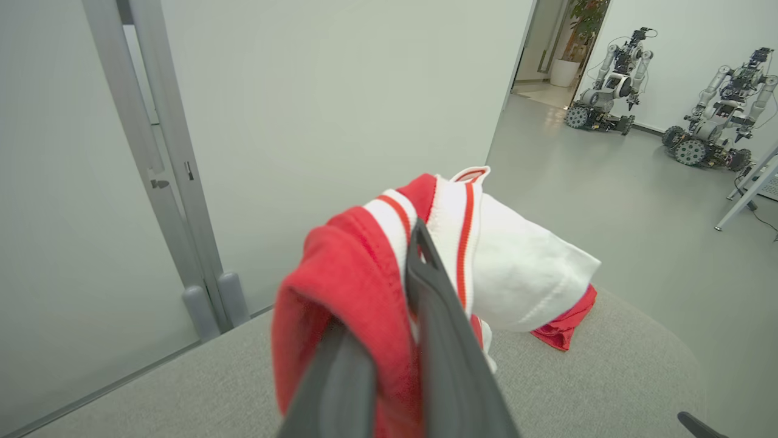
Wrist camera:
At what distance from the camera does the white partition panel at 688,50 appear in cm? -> Approx. 247.1 cm.
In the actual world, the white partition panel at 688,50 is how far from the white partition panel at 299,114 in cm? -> Approx. 361.7 cm.
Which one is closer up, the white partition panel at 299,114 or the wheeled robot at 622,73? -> The white partition panel.
